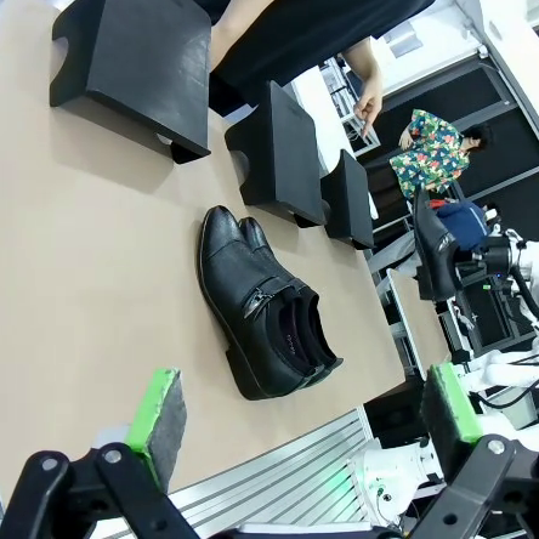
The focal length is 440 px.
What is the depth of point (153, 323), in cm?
44.6
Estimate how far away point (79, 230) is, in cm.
39.6
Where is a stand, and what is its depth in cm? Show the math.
Location: (347, 197)
Endpoints: (341, 151), (351, 243)
Span in pixels = √((351 − 341)² + (243 − 151)²) = 93 px
Real span ≈ 25.6 cm
Distance = focal length × real span / span in pixels = 440 × 25.6 / 93 = 121.1 cm
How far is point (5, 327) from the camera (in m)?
0.284
